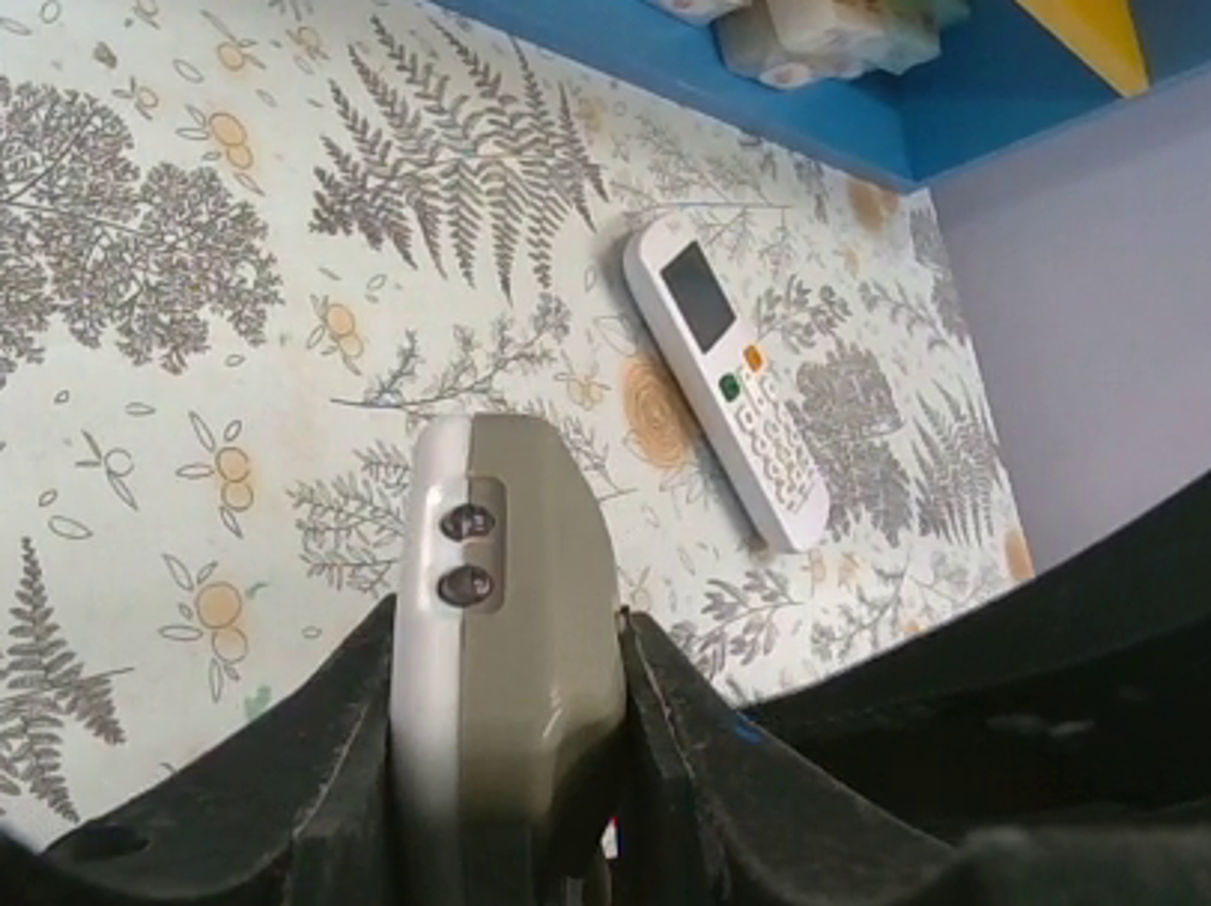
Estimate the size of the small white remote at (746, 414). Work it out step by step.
Actual span: about 14.5 cm
Edge pixels: (647, 225), (815, 544)
Span in the image = sqrt((815 - 647)^2 + (544 - 225)^2) = 361 px
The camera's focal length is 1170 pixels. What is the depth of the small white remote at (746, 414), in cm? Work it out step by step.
Depth = focal length * actual span / span in the image = 1170 * 14.5 / 361 = 47.0 cm
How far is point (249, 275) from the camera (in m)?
0.314
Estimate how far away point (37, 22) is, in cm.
28.3
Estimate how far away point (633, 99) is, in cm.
48.9
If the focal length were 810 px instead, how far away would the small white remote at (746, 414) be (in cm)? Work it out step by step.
Depth = focal length * actual span / span in the image = 810 * 14.5 / 361 = 32.5 cm
